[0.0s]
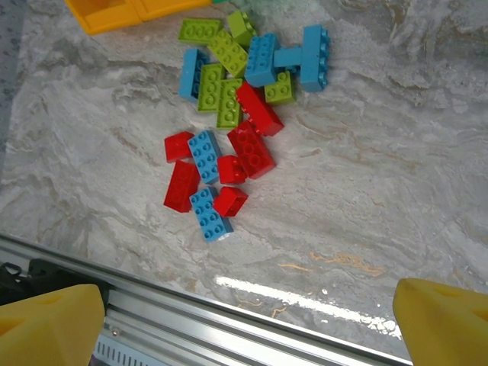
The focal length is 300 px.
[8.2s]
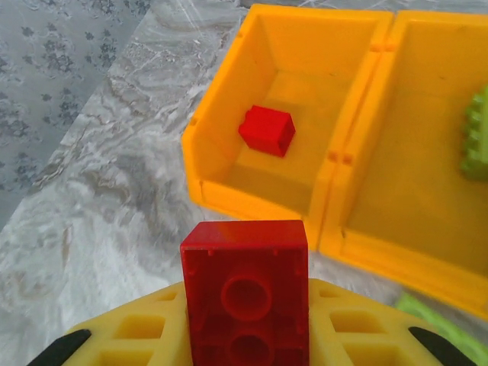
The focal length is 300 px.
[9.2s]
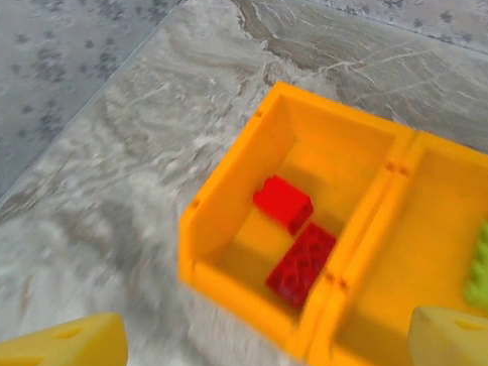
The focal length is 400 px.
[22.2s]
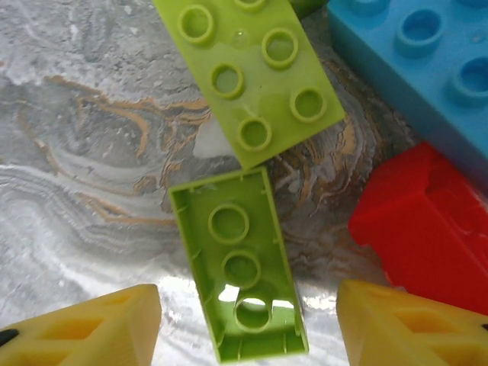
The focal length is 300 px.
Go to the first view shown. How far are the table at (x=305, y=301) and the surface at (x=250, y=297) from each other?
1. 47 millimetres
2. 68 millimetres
2.
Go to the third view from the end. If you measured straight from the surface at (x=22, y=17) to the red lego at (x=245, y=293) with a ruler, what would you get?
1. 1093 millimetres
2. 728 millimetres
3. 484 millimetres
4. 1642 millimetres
3.
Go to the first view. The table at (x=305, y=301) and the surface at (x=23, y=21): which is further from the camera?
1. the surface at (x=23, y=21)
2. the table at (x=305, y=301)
1.
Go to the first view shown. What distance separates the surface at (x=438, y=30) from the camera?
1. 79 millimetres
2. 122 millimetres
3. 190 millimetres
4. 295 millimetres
4.
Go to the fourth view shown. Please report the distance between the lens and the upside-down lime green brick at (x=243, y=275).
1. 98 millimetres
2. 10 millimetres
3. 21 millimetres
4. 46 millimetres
1.
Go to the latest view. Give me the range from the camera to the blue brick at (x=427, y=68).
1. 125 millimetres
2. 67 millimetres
2.
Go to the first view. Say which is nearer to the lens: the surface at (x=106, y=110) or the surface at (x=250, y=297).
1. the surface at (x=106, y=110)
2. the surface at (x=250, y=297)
2.
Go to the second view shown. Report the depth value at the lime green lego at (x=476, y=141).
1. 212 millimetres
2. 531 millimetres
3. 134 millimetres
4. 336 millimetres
1.
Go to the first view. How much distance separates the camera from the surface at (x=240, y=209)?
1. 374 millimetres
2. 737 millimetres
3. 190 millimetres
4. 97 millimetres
1.
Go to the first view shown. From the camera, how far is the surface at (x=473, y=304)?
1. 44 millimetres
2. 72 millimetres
2.
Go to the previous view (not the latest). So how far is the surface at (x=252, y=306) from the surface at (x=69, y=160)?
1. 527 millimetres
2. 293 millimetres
2.
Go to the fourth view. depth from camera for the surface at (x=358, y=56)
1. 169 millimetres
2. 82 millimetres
2.
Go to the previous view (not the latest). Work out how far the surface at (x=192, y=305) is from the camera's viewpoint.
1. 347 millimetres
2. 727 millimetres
1.
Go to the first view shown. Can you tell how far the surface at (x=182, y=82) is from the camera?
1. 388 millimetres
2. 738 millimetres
1.
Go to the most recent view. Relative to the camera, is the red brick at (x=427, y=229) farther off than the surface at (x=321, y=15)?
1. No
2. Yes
1.
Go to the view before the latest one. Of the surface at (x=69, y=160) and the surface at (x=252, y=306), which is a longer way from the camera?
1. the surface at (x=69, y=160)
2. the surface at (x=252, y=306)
1.
